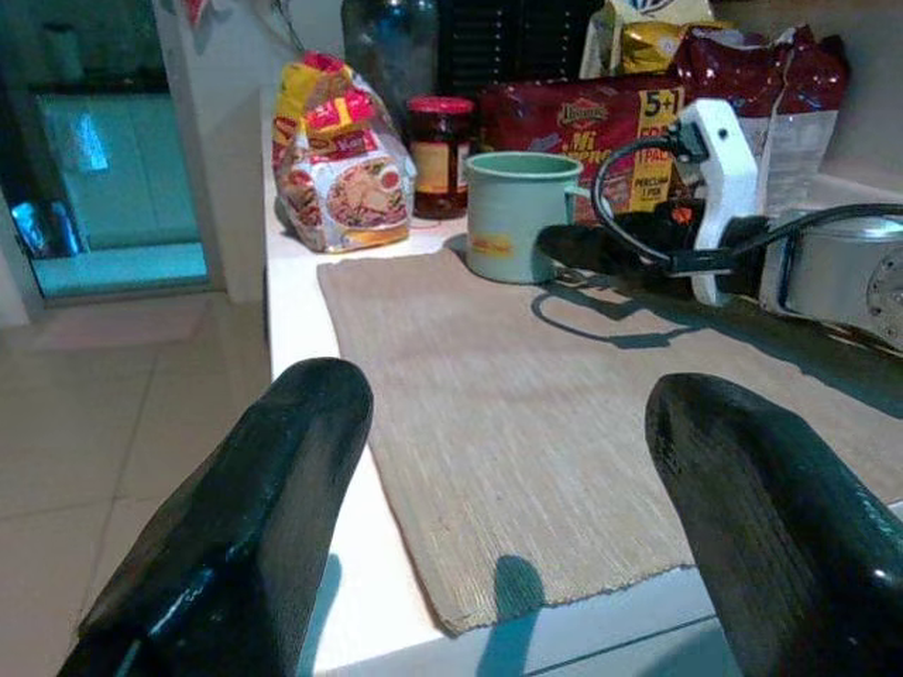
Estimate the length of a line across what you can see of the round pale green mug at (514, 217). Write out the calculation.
Actual span ≈ 7.6 cm
Edges: (467, 217), (573, 217)
Apparent span = 573 - 467 = 106 px
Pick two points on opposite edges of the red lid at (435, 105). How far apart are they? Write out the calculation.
Actual span ≈ 5.9 cm
Edges: (408, 105), (473, 105)
Apparent span = 473 - 408 = 65 px
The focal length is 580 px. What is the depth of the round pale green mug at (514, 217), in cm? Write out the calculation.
Distance = focal length · actual span / apparent span = 580 · 7.6 / 106 = 41.6 cm
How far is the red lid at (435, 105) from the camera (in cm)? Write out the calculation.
Distance = focal length · actual span / apparent span = 580 · 5.9 / 65 = 52.6 cm
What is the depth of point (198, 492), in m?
0.06
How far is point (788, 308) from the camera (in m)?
0.31
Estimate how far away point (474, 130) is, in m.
0.53
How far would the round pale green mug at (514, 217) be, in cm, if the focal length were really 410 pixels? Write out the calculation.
Distance = focal length · actual span / apparent span = 410 · 7.6 / 106 = 29.4 cm
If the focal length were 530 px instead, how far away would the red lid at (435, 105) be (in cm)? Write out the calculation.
Distance = focal length · actual span / apparent span = 530 · 5.9 / 65 = 48.1 cm
